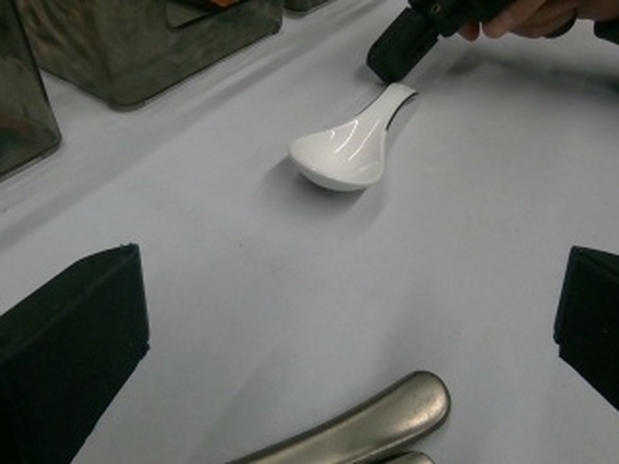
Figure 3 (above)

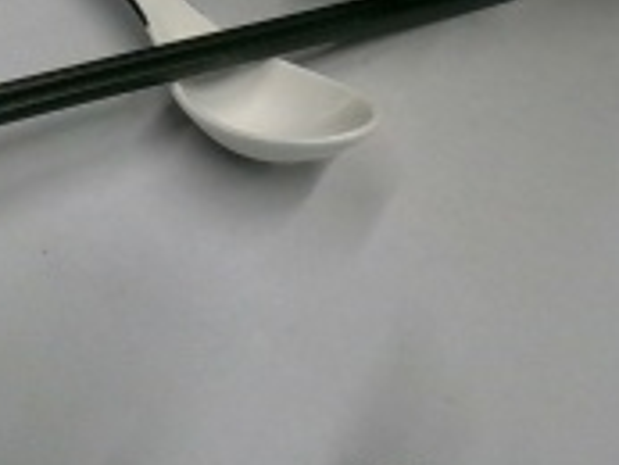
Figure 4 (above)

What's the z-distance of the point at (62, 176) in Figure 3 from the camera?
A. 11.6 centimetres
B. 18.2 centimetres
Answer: B. 18.2 centimetres
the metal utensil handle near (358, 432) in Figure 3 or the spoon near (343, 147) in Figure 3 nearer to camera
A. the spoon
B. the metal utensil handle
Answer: B. the metal utensil handle
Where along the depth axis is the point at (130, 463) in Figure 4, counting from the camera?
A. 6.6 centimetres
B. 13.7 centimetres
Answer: B. 13.7 centimetres
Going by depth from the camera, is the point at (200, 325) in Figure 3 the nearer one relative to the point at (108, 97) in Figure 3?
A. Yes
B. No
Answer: A. Yes
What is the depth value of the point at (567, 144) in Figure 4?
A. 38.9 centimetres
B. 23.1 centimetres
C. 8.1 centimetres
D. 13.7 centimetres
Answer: B. 23.1 centimetres
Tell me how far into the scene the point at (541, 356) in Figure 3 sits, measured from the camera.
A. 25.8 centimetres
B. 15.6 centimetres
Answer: B. 15.6 centimetres
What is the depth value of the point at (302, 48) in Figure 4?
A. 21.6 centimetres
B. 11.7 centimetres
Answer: A. 21.6 centimetres
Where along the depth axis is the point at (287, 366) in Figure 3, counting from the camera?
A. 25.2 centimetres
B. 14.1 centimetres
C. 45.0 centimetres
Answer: B. 14.1 centimetres
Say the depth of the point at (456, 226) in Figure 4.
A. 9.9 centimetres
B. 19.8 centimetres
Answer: B. 19.8 centimetres
